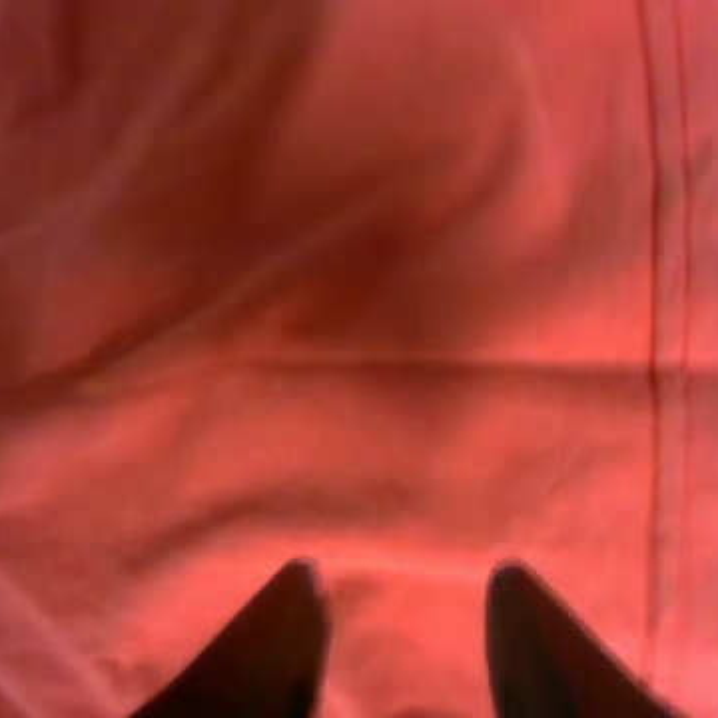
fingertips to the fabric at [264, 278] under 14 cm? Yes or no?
Yes
